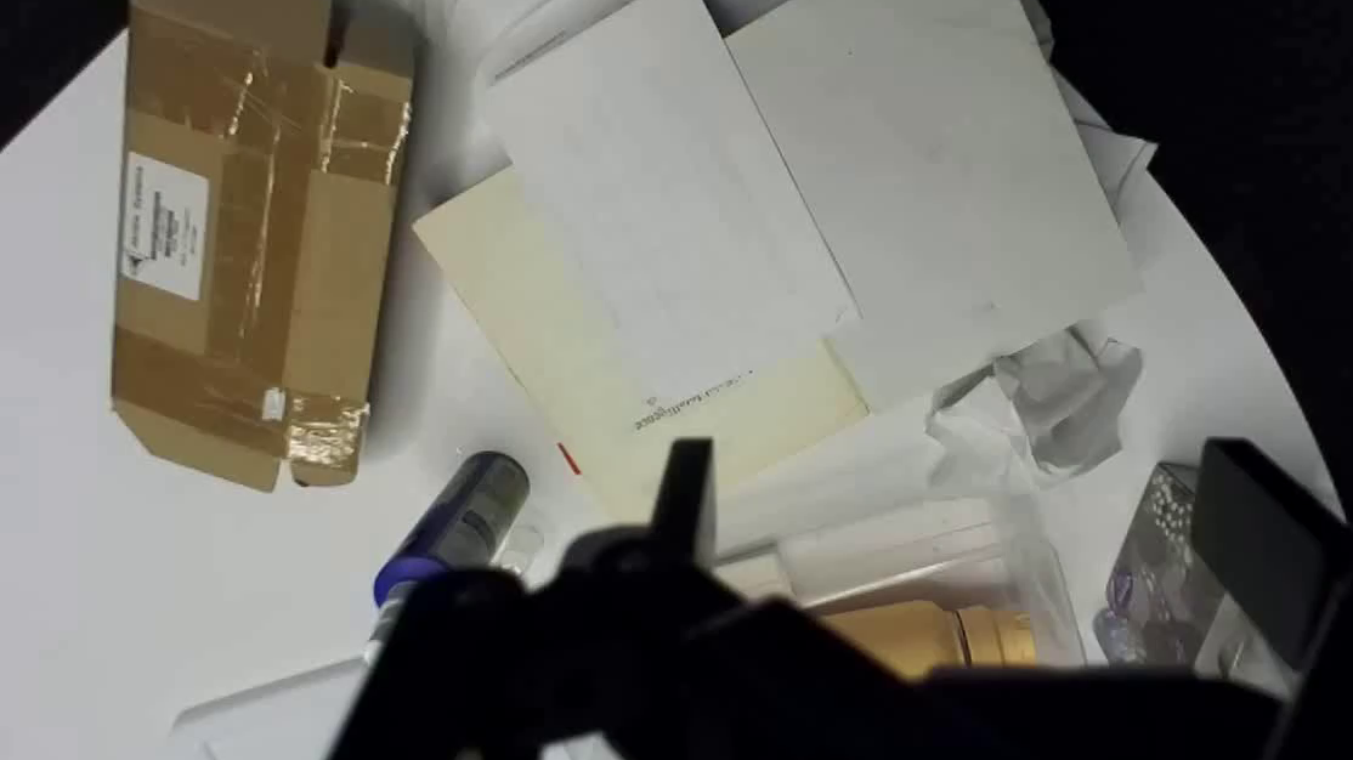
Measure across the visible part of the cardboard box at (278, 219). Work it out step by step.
Real size ≈ 15.7 cm
Edge pixels: (123, 211), (391, 226)
Apparent size = sqrt((391 - 123)^2 + (226 - 211)^2) = 268 px
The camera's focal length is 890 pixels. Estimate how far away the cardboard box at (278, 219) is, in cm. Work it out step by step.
Distance = focal length * real size / apparent size = 890 * 15.7 / 268 = 52.1 cm
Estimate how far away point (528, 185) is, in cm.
51.1
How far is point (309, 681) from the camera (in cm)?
69.6
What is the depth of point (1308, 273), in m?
1.38
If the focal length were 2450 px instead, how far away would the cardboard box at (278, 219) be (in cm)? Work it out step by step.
Distance = focal length * real size / apparent size = 2450 * 15.7 / 268 = 143.5 cm
